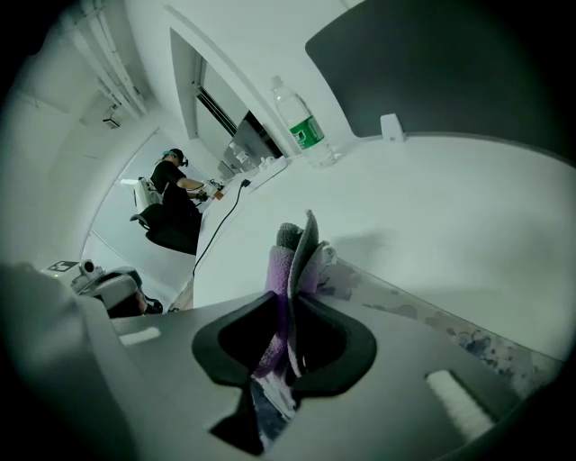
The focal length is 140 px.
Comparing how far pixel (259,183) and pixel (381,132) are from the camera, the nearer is pixel (381,132).
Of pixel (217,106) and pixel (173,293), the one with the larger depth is pixel (173,293).
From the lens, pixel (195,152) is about 198.8 centimeters away.
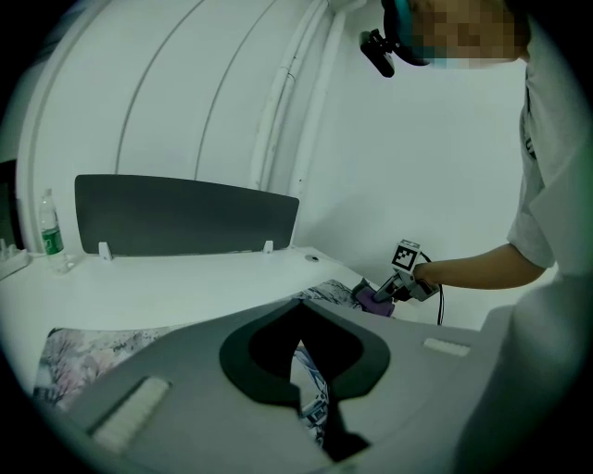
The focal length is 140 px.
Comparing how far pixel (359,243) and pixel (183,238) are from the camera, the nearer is pixel (183,238).
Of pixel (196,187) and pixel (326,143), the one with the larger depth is pixel (326,143).
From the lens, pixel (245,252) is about 54.9 centimeters away.
